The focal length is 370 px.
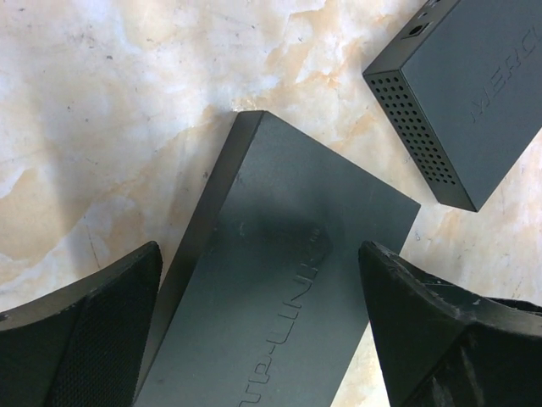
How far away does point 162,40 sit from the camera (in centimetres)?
13.7

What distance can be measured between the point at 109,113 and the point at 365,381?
0.211 metres

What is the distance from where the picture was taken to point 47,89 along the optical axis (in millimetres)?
123

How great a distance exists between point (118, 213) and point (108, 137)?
29mm

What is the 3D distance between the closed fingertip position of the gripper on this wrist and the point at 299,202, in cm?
2.5

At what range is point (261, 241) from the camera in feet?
0.475

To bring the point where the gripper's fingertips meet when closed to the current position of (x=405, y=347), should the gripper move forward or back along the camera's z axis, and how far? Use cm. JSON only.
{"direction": "back", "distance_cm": 4.6}

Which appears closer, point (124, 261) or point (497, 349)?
point (497, 349)

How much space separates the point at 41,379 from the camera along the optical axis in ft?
0.214

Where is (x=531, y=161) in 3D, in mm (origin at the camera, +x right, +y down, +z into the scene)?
(187, -30, 267)

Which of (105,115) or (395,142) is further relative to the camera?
(395,142)

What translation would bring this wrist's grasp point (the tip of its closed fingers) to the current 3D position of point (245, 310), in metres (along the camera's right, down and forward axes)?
(-0.006, 0.024, -0.001)

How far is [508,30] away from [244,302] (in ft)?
0.623

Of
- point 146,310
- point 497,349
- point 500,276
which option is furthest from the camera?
point 500,276

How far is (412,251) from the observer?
226mm

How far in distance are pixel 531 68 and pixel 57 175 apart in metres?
0.242

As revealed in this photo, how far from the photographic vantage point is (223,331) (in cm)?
14.5

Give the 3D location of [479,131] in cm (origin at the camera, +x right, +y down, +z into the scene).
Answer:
(11.0, -3.8, 19.4)

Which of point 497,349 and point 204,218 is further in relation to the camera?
point 204,218

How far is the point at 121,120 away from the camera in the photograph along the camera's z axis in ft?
0.446

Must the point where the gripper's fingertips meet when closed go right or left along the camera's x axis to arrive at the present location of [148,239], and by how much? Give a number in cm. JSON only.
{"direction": "left", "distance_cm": 4.6}

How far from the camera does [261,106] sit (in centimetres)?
16.1

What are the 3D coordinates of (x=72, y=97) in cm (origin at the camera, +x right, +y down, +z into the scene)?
(-7.1, -3.7, 12.7)

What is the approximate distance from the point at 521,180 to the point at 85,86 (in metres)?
0.283

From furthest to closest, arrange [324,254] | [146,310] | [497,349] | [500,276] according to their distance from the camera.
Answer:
[500,276] > [324,254] > [146,310] > [497,349]

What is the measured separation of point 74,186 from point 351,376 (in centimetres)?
18.9

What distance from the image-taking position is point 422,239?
0.228 meters
